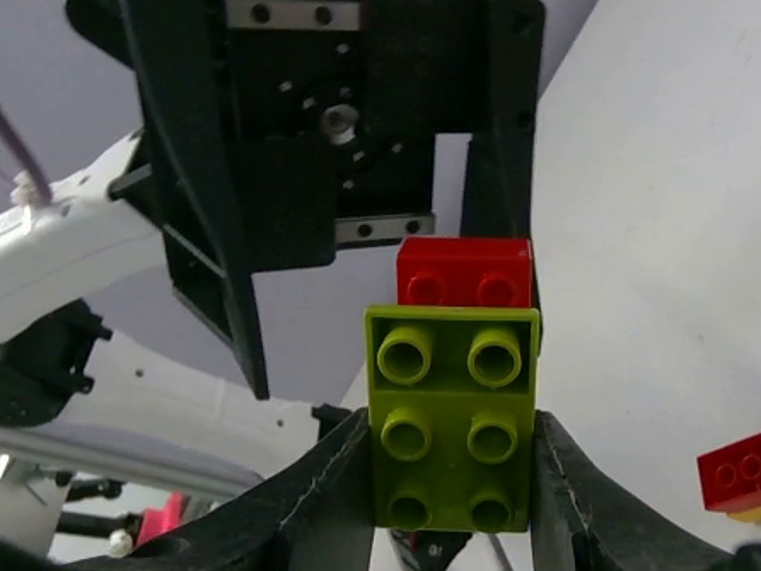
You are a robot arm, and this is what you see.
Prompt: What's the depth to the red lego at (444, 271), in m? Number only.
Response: 0.14

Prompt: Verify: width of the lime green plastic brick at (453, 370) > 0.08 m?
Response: nope

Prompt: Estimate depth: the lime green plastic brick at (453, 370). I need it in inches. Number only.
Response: 5

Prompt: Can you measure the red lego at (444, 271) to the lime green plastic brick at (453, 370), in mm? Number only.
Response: 20

